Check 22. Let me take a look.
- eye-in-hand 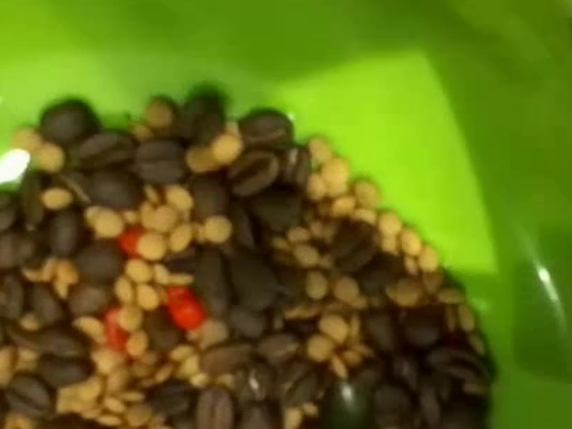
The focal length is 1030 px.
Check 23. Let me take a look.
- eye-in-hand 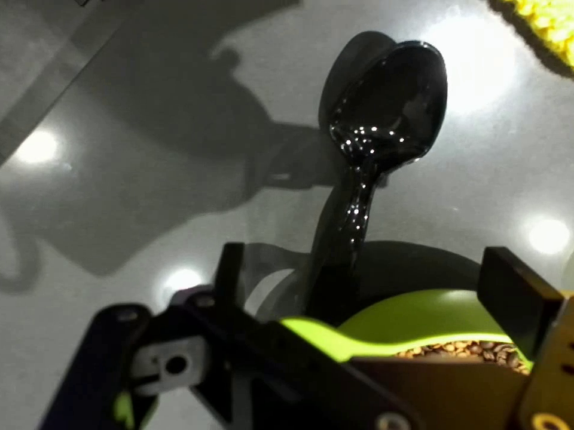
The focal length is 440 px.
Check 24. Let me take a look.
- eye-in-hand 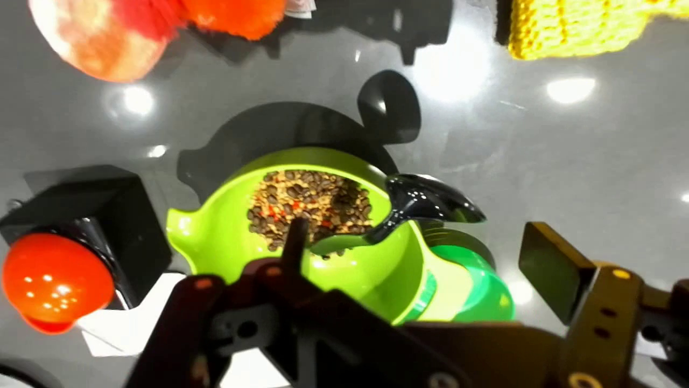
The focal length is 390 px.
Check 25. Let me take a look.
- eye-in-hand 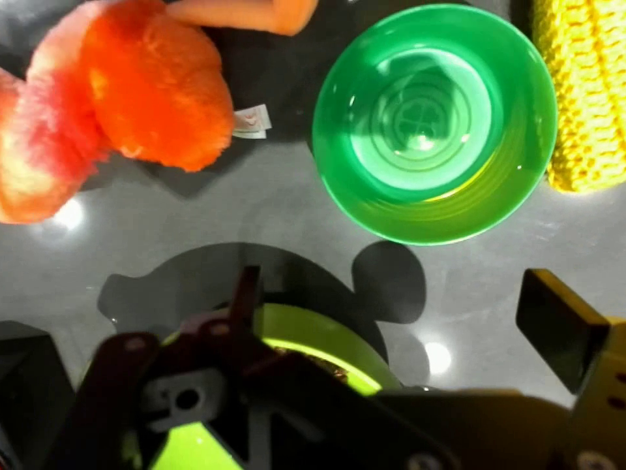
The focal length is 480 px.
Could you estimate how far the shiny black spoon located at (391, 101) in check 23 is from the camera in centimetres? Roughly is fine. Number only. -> 22
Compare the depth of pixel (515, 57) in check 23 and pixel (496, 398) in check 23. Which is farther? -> pixel (515, 57) in check 23
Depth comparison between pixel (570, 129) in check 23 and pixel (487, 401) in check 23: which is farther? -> pixel (570, 129) in check 23
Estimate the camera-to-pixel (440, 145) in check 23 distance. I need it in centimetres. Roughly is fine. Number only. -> 25
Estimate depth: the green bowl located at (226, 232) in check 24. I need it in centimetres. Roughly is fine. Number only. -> 36
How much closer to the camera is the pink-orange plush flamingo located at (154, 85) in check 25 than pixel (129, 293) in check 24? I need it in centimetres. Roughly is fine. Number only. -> 13
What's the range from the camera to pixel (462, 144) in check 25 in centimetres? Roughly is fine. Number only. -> 28
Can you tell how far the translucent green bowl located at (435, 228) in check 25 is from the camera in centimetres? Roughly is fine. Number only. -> 27
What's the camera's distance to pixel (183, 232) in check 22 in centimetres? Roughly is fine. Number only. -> 21
